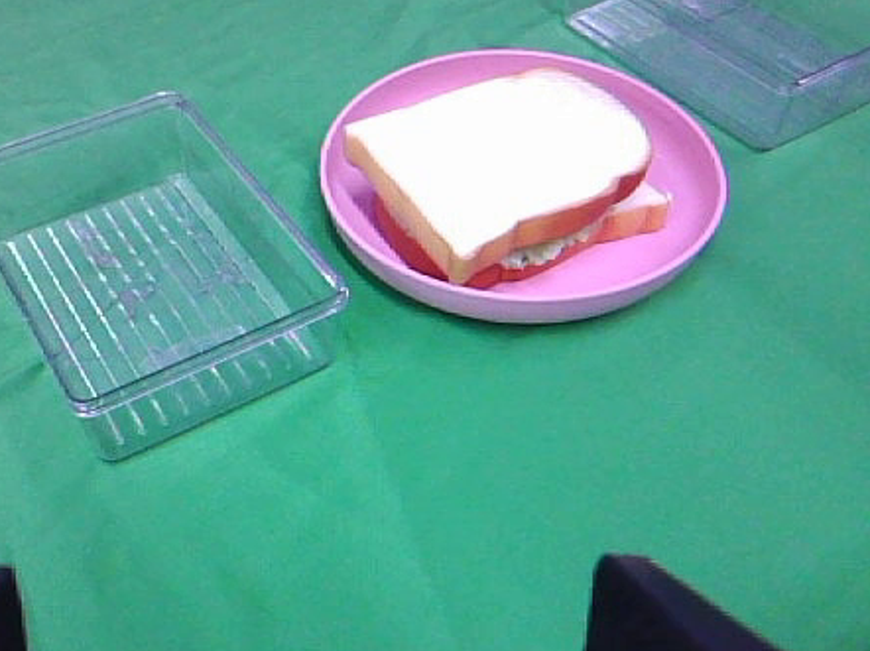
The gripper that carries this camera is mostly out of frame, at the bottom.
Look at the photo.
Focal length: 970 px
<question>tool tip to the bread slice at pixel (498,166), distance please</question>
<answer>approx. 40.2 cm</answer>
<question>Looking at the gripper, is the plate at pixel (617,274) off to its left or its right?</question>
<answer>right</answer>
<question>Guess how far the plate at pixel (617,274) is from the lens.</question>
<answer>approx. 49.7 cm</answer>
